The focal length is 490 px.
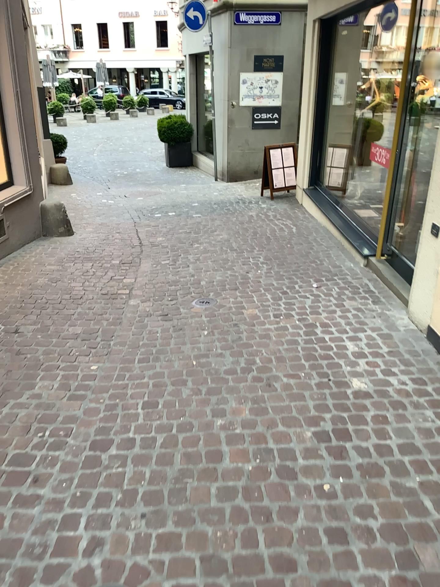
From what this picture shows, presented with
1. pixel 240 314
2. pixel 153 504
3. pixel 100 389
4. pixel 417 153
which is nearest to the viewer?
pixel 153 504

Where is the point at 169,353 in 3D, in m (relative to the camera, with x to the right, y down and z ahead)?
(-0.32, 0.43, 3.15)

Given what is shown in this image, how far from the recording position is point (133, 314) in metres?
3.76

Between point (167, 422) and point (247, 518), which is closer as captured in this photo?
point (247, 518)

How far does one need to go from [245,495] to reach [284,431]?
1.52ft

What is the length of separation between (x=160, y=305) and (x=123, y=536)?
2.29 meters

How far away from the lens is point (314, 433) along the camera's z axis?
2316mm

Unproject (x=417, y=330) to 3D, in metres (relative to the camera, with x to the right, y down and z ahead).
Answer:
(1.36, 0.30, 3.35)

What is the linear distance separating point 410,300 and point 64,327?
8.23ft

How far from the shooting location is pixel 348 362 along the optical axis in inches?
116

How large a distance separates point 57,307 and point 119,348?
94 centimetres

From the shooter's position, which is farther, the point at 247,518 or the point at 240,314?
the point at 240,314

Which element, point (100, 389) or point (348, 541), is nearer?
point (348, 541)

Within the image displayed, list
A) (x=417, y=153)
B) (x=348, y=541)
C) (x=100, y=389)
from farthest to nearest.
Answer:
1. (x=417, y=153)
2. (x=100, y=389)
3. (x=348, y=541)

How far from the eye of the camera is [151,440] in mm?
2307

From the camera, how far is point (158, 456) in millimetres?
2195

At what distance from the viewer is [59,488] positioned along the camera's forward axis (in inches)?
79.5

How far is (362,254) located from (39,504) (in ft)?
12.5

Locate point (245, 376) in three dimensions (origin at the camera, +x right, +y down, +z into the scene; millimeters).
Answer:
(153, 520, 2852)

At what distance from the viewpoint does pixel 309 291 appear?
411 cm

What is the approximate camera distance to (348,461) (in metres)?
2.13

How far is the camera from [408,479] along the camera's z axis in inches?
79.3

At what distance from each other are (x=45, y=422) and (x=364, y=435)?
1.56m
